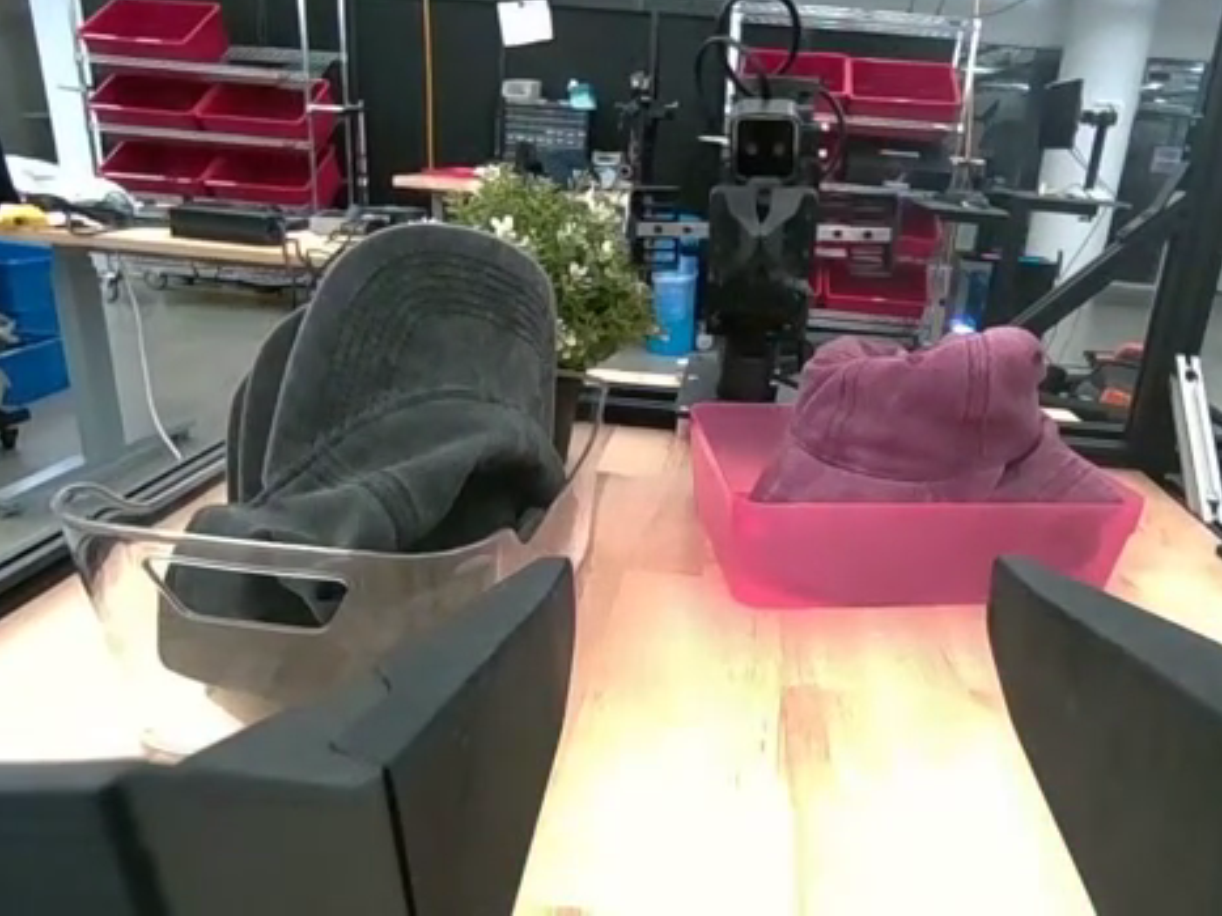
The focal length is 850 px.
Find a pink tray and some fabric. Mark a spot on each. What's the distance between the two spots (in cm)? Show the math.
Pink tray: pixel (804, 553), depth: about 50.3 cm
Fabric: pixel (922, 430), depth: about 49.8 cm
Difference in the image plane: about 10.0 cm
Depth difference = 50.3 - 49.8 = 0.5 cm
Total distance = sqrt(difference in the image plane^2 + depth difference^2) = sqrt(10.0^2 + 0.5^2) = 10.0 cm
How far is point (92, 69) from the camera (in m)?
5.112
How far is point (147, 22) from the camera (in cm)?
507.4
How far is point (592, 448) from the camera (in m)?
0.717
